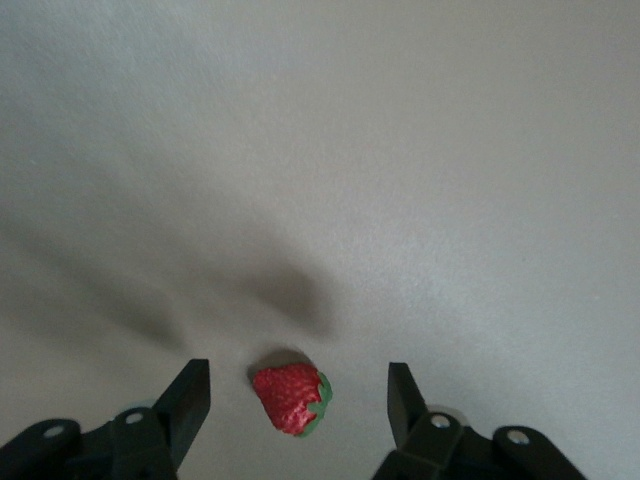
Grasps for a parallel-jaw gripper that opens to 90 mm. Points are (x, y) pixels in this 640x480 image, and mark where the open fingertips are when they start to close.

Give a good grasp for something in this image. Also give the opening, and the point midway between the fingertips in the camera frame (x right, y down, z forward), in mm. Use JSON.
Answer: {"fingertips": [[231, 397], [350, 372]], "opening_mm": 58, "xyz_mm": [-15, 68, 185]}

